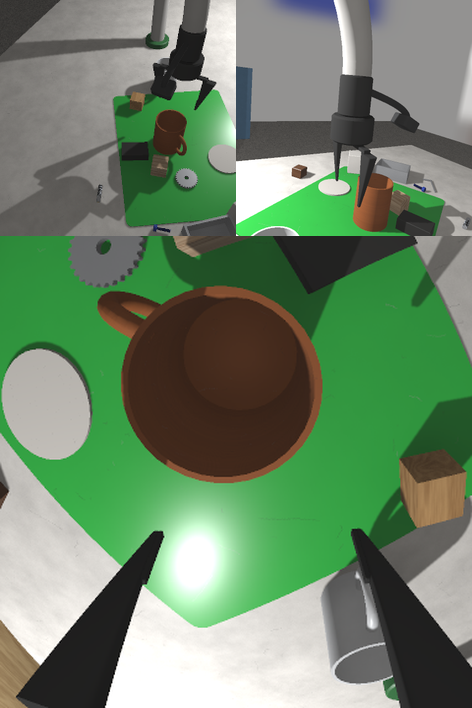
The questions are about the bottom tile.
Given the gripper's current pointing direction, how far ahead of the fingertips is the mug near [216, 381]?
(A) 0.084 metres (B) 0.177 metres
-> A
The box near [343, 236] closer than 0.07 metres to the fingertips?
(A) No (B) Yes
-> A
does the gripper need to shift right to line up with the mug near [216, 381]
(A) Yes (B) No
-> B
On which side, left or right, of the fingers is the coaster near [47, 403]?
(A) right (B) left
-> B
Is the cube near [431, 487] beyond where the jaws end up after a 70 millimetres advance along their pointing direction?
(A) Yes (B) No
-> B
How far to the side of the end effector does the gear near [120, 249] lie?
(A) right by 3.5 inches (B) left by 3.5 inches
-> B
